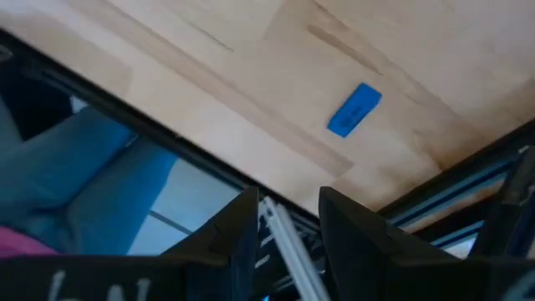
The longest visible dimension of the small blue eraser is 0.051m.
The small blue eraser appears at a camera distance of 0.227m.
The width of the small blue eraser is 0.021m.
